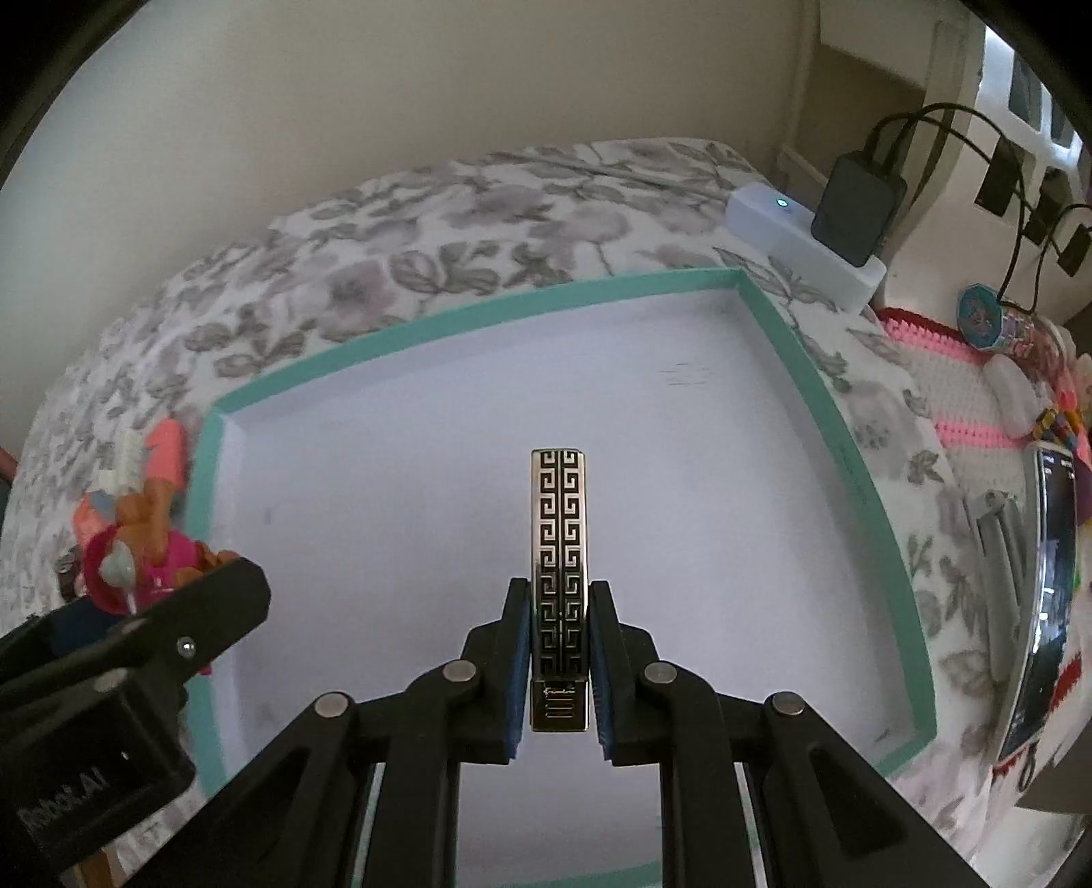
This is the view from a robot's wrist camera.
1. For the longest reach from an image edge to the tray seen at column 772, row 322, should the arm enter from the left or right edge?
left
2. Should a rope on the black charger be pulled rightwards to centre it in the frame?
no
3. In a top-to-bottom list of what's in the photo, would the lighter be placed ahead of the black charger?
no
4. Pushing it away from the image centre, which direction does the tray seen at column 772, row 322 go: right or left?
right
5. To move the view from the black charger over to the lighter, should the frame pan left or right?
left
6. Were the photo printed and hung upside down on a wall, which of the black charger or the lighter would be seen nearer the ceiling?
the lighter
